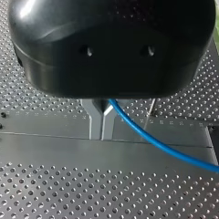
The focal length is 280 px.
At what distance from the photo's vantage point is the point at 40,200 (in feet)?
1.45

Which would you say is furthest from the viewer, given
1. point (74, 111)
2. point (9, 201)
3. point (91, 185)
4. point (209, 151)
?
point (74, 111)

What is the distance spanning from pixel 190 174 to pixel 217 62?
355mm

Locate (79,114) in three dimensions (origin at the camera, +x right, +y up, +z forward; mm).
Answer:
(-62, -10, 578)

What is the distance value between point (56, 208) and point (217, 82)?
0.47 meters

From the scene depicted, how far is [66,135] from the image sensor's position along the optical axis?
1.763 feet

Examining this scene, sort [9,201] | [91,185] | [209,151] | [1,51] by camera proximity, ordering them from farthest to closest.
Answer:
1. [1,51]
2. [209,151]
3. [91,185]
4. [9,201]

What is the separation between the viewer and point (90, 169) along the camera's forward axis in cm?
49.2

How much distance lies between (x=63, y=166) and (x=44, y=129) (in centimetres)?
9.4

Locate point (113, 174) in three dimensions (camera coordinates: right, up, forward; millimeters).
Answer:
(7, -114, 491)

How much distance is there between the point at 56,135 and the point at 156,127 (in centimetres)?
20.2

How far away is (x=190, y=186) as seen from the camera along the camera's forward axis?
49.1 cm

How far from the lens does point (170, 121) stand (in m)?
0.59

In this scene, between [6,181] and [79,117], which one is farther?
[79,117]

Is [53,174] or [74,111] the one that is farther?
[74,111]

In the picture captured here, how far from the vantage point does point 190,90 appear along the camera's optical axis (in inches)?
25.96

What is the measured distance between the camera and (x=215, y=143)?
558 mm

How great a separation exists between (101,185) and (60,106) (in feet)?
0.66

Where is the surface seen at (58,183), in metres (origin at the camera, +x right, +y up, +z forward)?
(-0.087, -0.128, 0.466)

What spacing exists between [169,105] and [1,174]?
374 mm

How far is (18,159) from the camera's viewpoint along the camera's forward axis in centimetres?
49.0

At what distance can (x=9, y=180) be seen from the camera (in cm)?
46.2

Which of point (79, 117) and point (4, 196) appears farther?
point (79, 117)
